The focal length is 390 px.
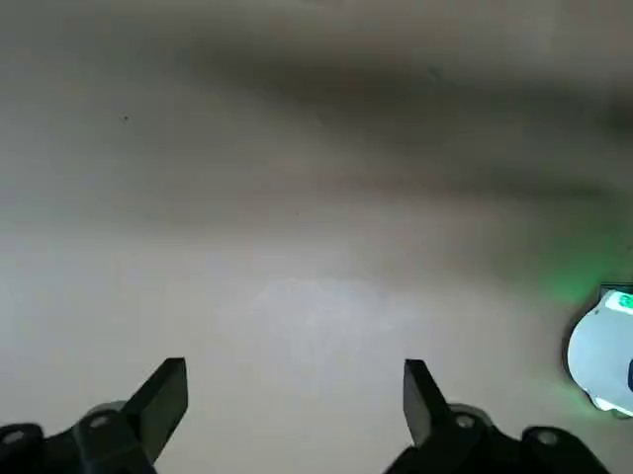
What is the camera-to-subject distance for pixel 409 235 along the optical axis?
52.7 cm

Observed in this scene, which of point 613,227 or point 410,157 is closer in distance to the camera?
point 410,157

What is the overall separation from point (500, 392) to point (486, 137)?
0.380 metres

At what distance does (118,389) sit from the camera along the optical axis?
18.32 inches

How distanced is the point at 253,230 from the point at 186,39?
239 millimetres

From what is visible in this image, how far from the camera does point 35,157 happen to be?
42.8 centimetres

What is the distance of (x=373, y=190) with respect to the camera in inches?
20.12

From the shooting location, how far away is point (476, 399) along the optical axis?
0.570 m

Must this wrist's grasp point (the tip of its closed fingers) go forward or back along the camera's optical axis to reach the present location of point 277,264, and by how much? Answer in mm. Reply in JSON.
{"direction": "forward", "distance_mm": 337}

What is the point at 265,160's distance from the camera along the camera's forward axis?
480 millimetres

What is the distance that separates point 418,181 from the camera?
20.57 inches

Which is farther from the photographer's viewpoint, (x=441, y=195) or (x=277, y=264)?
(x=441, y=195)

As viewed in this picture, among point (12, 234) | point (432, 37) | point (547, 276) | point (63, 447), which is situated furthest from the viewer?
point (547, 276)

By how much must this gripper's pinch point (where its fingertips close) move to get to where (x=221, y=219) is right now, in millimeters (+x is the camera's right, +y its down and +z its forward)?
(-112, -79, 319)

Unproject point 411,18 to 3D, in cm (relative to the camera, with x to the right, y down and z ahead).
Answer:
(12.4, -29.7, 50.3)

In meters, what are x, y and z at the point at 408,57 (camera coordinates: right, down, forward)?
(0.120, -0.246, 0.506)

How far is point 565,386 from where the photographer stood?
601 millimetres

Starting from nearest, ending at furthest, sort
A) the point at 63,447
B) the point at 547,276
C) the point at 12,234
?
the point at 63,447
the point at 12,234
the point at 547,276

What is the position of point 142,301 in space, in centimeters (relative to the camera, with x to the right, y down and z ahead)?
(-21.3, 7.2, 46.4)

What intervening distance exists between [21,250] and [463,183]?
1.833ft

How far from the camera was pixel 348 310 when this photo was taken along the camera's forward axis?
0.517m

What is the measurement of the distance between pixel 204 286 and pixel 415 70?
0.395m

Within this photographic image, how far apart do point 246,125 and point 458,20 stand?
1.059 feet

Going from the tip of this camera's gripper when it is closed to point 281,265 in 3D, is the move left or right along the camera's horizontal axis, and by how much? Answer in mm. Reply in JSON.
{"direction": "left", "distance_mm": 39}

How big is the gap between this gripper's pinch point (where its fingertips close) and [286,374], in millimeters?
374

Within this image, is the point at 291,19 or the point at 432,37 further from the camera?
the point at 432,37

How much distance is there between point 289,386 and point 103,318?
0.247m
